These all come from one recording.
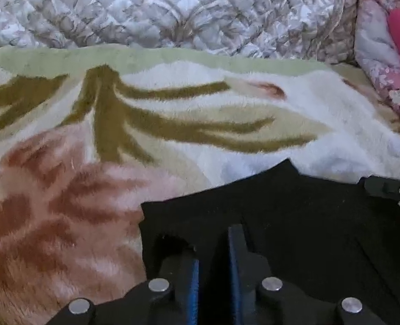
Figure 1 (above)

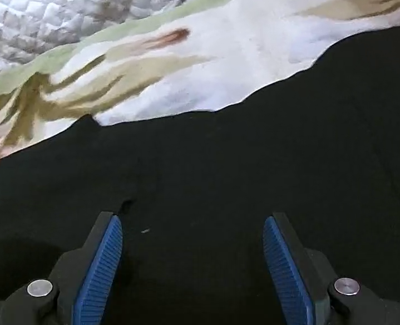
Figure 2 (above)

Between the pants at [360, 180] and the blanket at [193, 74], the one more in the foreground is the pants.
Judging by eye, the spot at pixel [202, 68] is 28.8 cm from the camera.
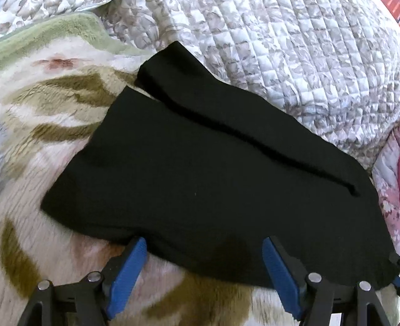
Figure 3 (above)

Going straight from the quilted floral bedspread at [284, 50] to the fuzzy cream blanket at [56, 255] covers 46.4 cm.
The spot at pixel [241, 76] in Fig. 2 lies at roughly 26.8 cm from the camera.
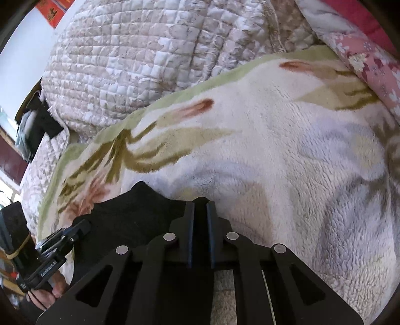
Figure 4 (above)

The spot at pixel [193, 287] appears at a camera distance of 7.8 cm.
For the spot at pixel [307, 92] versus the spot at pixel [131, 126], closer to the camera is the spot at pixel [307, 92].
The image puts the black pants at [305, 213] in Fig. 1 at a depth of 15.7 cm.
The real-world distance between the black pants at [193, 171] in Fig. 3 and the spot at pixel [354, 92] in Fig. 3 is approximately 45.3 cm.
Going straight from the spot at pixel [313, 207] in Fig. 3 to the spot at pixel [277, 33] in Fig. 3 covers 35.0 cm.
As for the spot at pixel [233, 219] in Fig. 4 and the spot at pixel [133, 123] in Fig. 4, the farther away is the spot at pixel [133, 123] in Fig. 4.
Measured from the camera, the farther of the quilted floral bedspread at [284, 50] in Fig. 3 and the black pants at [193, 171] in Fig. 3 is the quilted floral bedspread.
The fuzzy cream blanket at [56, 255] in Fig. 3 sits 7.8 cm from the camera.
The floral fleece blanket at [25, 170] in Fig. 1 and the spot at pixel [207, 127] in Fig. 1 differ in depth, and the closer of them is the floral fleece blanket at [25, 170] in Fig. 1.
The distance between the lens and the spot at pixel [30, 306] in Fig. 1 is 9.7 cm.
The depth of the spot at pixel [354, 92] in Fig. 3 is 32.7 cm.
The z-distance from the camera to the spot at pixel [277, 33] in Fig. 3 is 31.3 cm.
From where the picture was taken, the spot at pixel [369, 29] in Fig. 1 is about 40.3 cm away.
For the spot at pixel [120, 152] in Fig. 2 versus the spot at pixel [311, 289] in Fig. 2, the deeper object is the spot at pixel [120, 152] in Fig. 2.
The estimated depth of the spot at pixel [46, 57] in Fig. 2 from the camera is 45.0 cm.
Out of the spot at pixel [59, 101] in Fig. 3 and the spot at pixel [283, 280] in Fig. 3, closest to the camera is the spot at pixel [283, 280] in Fig. 3.
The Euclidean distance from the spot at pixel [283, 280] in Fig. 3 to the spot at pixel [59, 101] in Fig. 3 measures 19.8 cm.
